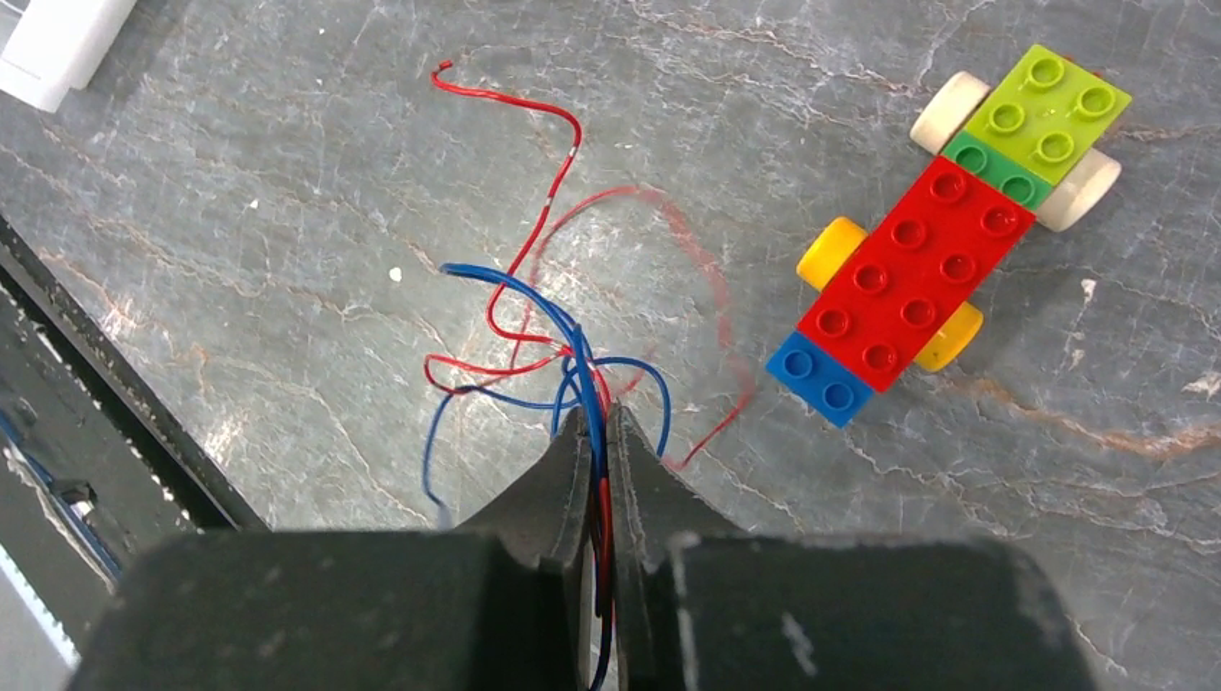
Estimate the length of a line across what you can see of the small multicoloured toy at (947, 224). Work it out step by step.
Actual size ~ 12.7 cm
Opposite edges: (797, 394), (1085, 71)
Size in the image = sqrt((1085 - 797)**2 + (394 - 71)**2) = 433 px
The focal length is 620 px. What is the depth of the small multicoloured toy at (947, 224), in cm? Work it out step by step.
Depth = focal length * actual size / size in the image = 620 * 12.7 / 433 = 18.2 cm
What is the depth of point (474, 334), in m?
0.292
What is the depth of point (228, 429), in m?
0.334
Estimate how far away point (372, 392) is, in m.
0.308
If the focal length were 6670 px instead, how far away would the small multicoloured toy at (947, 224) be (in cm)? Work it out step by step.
Depth = focal length * actual size / size in the image = 6670 * 12.7 / 433 = 195.6 cm
